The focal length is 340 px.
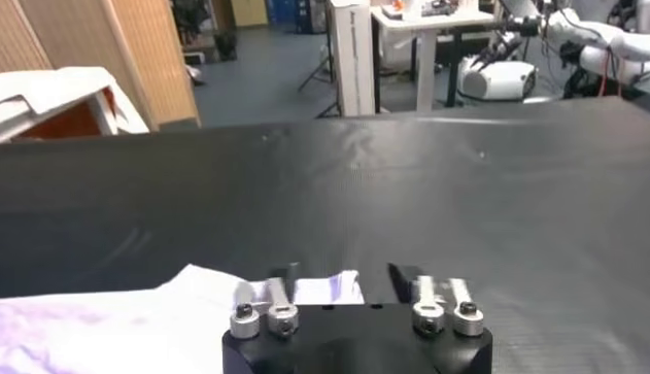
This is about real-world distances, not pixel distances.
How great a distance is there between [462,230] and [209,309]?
0.22 m

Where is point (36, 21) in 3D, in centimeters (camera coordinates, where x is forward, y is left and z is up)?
(187.3, 157.8, 90.6)

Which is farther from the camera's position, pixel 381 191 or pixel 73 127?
pixel 73 127

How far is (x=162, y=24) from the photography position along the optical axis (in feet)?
7.28

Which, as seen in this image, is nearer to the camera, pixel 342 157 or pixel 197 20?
pixel 342 157

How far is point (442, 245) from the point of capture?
0.28 m

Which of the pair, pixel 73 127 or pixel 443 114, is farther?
pixel 73 127

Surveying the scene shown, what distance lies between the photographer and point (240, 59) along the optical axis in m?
4.64

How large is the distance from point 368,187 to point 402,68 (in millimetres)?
3218

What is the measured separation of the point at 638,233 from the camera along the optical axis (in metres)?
0.27

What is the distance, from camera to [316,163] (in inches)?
16.23

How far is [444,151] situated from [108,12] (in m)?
2.10

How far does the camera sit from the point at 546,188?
32.8 cm

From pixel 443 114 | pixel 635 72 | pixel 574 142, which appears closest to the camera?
pixel 574 142

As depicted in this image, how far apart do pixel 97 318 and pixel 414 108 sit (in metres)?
2.61

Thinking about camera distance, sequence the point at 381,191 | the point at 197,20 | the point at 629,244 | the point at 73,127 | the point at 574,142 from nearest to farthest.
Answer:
the point at 629,244 < the point at 381,191 < the point at 574,142 < the point at 73,127 < the point at 197,20

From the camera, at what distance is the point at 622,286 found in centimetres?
22.9

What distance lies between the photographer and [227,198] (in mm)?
367

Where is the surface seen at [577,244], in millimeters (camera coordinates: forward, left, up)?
(264, -201, -46)

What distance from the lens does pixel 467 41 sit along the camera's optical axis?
2.85 metres

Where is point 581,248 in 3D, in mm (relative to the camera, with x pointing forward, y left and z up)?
(261, -202, -49)

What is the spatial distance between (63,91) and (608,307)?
118.9 cm

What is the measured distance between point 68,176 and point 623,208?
62.5cm
